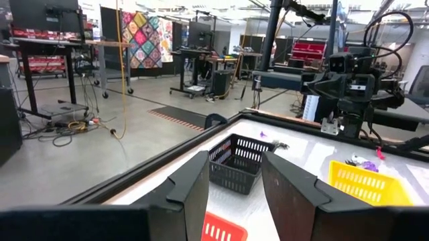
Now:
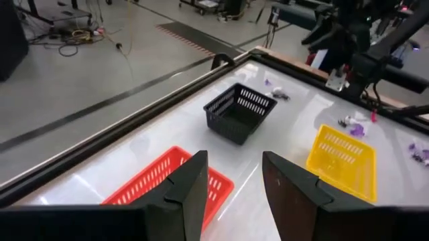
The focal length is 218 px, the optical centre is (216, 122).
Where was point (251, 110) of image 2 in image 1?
[251, 160]
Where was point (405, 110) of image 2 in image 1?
[408, 144]
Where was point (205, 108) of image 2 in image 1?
hidden
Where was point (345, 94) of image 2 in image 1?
[343, 137]
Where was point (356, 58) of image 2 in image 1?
[343, 102]
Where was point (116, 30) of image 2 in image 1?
[111, 118]
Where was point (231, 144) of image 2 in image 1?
[236, 196]
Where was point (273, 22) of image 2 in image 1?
[257, 88]
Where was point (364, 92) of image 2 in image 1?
[363, 133]
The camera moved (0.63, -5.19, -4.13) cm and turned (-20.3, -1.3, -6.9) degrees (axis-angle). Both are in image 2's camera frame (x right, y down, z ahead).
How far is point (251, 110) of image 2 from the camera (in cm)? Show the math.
Same point in image 1: (251, 160)
Lens distortion: small
Without the rotation = (251, 160) rotated by (20.3, 1.3, 6.9) degrees = (256, 86)
Shift in y = 86 - 110 = -24 px
Pixels from centre = 86 - 122 = -36 px
Depth = (focal length × move down - pixels from centre × move ahead) / shift = (218 × (-5.19) - (-36) × (-4.13)) / (-24) = (-1131.42 - 148.68) / (-24) = -1280.1 / (-24) = 53.3 cm
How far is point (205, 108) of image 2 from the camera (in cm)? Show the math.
Same point in image 1: hidden, so can't triangulate
Depth by eye ≈ 43.8 cm
